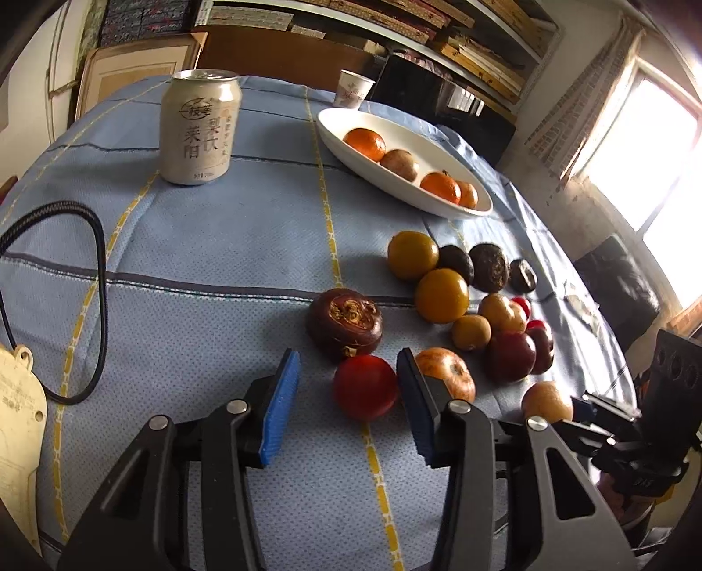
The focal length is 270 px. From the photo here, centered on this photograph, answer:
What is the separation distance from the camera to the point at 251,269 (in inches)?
6.13

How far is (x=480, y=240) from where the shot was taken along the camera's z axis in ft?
0.994

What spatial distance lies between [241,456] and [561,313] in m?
0.359

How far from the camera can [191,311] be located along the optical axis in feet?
0.412

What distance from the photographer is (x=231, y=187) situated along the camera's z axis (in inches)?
7.73

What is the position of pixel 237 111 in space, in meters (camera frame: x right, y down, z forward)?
(-0.085, -0.138, 0.164)

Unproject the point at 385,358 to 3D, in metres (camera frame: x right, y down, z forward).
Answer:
(0.022, 0.040, 0.151)

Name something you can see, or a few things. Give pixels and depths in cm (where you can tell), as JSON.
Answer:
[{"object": "striped apple", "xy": [447, 376]}, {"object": "red tomato", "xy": [365, 386], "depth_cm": 11.0}]

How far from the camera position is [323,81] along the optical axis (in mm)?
1010

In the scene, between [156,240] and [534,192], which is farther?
[534,192]

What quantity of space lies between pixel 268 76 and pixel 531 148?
5.048ft

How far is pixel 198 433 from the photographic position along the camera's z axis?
0.220 ft

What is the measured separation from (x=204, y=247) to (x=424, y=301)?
14.4 cm

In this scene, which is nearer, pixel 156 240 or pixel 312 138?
pixel 156 240

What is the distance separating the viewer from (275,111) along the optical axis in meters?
0.343

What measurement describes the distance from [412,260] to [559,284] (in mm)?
341

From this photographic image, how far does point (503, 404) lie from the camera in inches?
6.08

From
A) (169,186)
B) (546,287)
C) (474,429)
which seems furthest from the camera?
(546,287)
